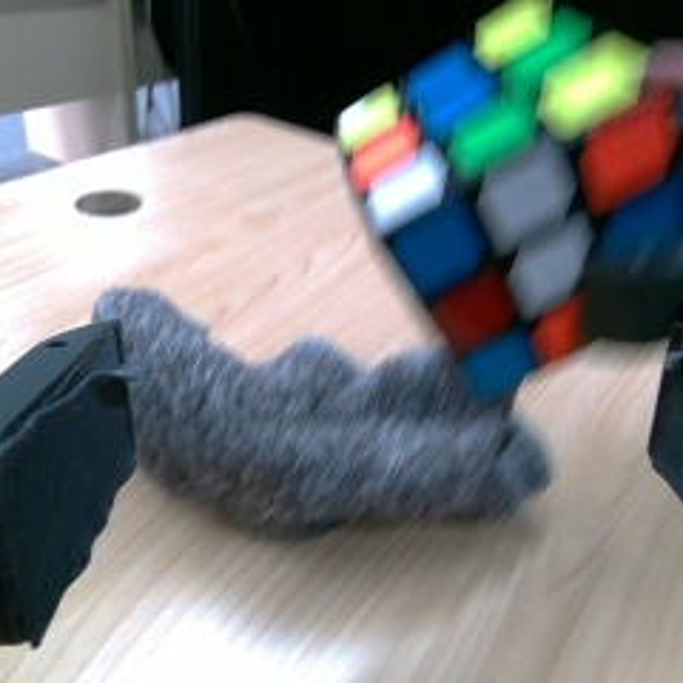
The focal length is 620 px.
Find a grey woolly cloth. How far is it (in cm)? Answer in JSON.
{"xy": [311, 442], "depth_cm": 21.1}
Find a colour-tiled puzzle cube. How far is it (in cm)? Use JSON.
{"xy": [507, 149], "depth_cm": 11.5}
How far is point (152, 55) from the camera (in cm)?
181.6
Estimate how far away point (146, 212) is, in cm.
46.1
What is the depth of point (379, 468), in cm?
21.2
